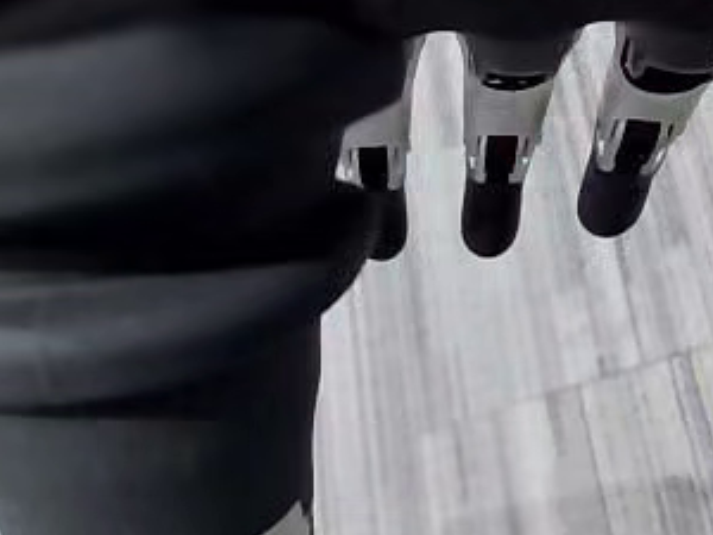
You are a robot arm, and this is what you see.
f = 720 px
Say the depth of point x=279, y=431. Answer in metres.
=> around 0.071 metres
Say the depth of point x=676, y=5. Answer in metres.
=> around 0.080 metres
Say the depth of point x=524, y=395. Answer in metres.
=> around 0.655 metres
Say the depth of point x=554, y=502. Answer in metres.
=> around 0.598 metres
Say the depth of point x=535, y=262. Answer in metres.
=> around 0.703 metres
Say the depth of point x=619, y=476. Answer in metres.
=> around 0.575 metres
